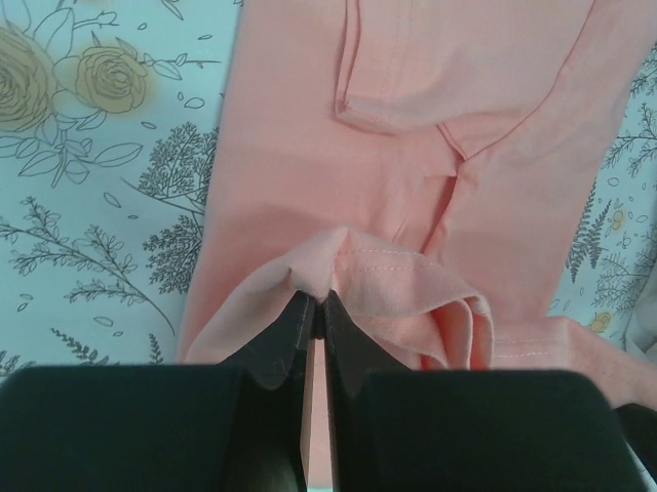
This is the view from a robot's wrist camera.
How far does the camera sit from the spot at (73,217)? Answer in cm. 17.6
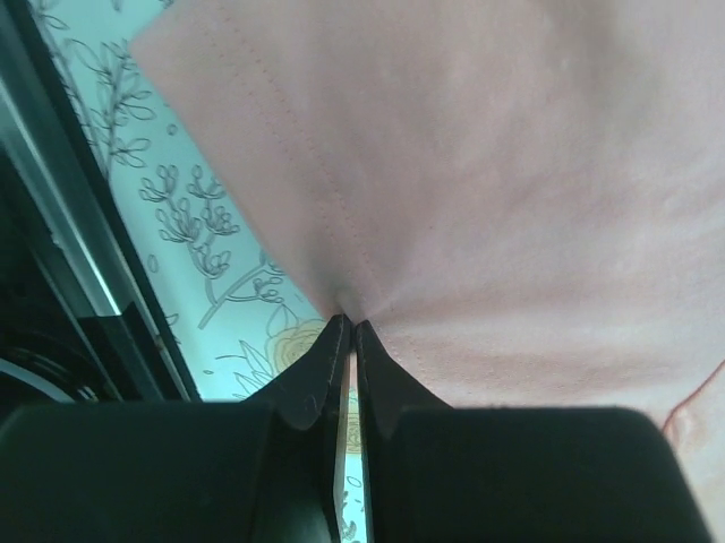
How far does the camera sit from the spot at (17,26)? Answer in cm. 11.4
